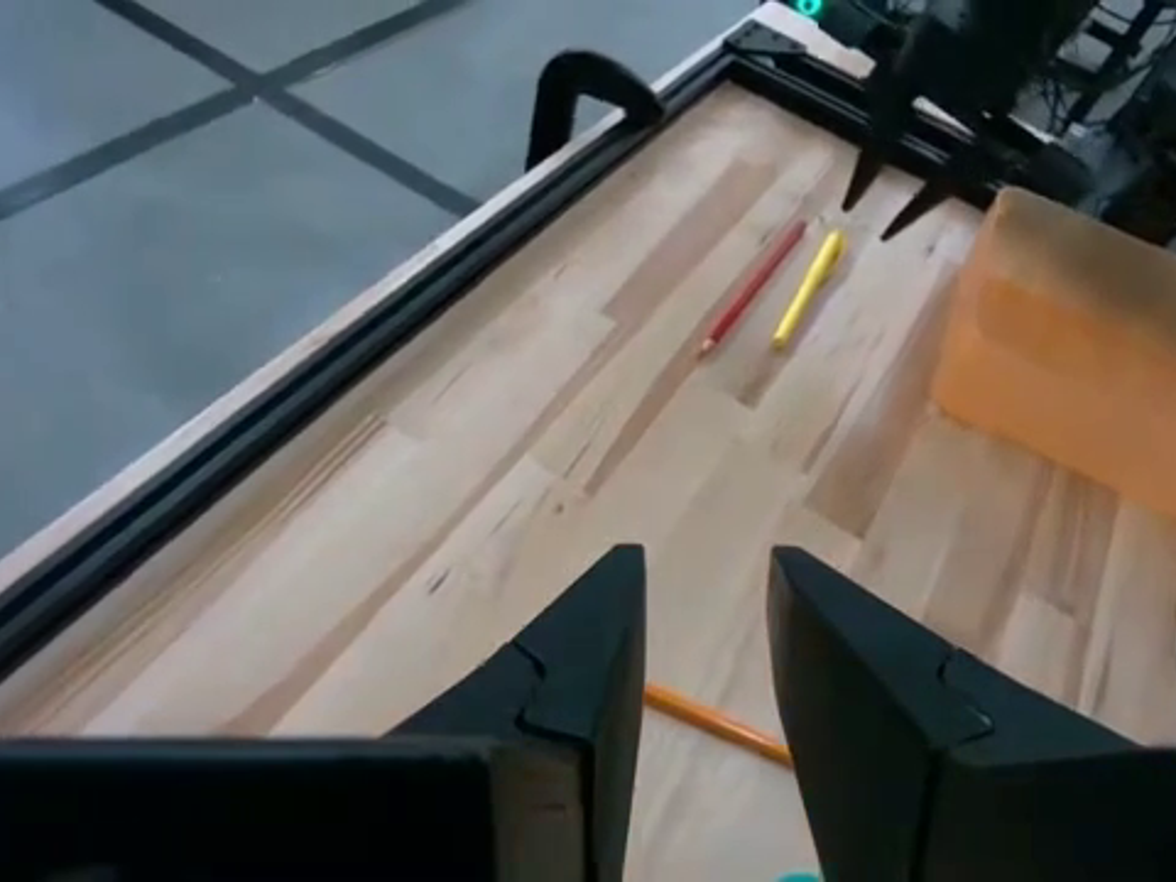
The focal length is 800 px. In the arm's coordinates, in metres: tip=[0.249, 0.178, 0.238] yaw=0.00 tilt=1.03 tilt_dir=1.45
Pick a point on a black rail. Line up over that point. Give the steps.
Black rail: pixel (300, 420)
Going straight down, the gripper lands: below the picture
Gap right in the picture ≈ -0.144 m
Gap up in the picture ≈ 0.208 m
Picture right, in the arm's axes = (cos(yaw), sin(yaw)) = (cos(0.00), sin(0.00)) = (1.000, 0.000)
Picture up, in the arm's axes = (-sin(yaw), cos(yaw)) = (0.000, 1.000)
Move = gap right × picture right + gap up × picture up = -0.144 × (1.000, 0.000) + 0.208 × (0.000, 1.000) = (-0.144, 0.208) m
New position = tip + move = (0.249, 0.178) + (-0.144, 0.208) = (0.105, 0.386) m
Length of the move = √((-0.144)² + 0.208²) = 0.253 m
Lined up to begin with (within 0.02 m)? 0.253 ≥ 0.02, so no
